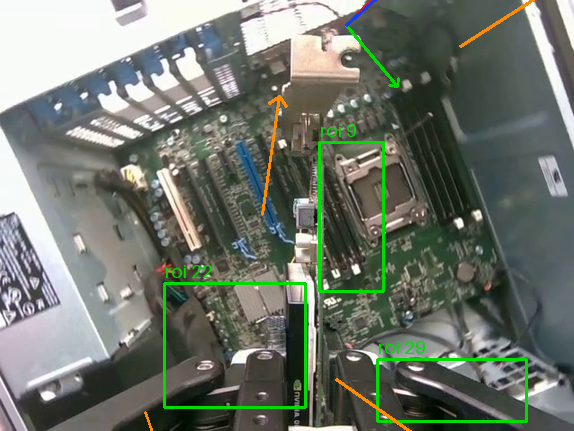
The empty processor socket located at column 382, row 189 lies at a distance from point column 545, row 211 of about fourteen centimetres.
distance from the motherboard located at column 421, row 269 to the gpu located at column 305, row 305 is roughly twenty-eight centimetres
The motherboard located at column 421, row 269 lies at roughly thirty-seven centimetres from the camera.
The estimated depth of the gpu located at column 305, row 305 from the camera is thirteen centimetres.
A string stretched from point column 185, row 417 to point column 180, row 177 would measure twenty-nine centimetres.
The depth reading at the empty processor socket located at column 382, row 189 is thirty-six centimetres.
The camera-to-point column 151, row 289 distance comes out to thirty centimetres.
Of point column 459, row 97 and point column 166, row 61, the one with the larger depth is point column 459, row 97.
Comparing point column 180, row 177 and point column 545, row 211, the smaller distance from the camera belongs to point column 545, row 211.
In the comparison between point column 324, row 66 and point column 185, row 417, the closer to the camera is point column 185, row 417.
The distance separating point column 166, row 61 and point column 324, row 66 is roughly seventeen centimetres.
